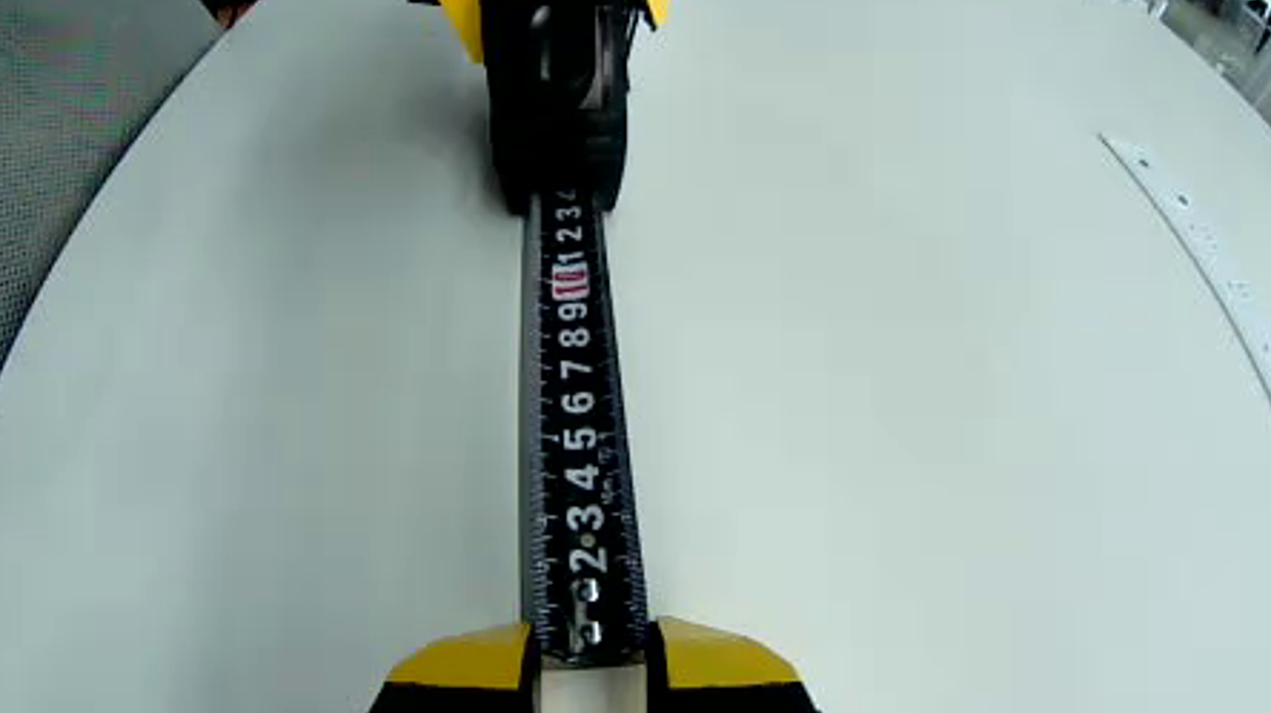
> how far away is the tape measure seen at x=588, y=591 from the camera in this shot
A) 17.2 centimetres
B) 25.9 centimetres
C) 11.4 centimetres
C
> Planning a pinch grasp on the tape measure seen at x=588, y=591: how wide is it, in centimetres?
2.3 centimetres
